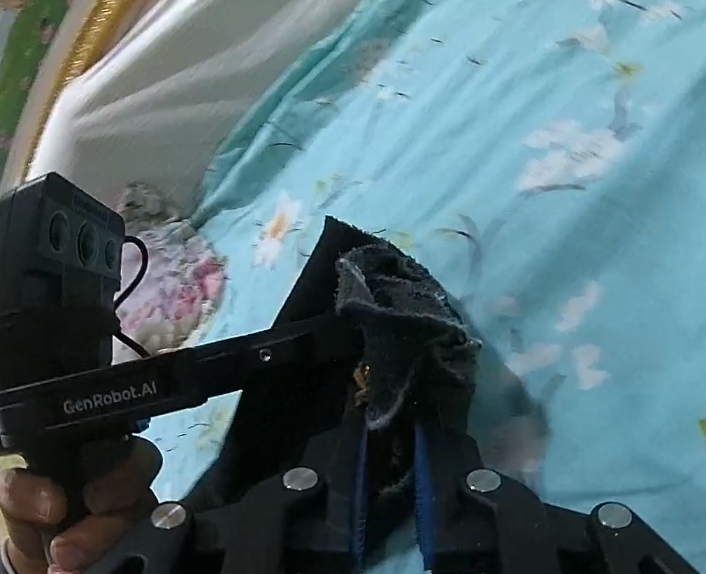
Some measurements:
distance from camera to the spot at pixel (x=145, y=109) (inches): 22.6
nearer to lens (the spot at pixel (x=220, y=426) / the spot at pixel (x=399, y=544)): spot at pixel (x=399, y=544)
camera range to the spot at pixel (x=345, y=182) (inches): 14.5
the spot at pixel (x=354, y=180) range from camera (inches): 13.9
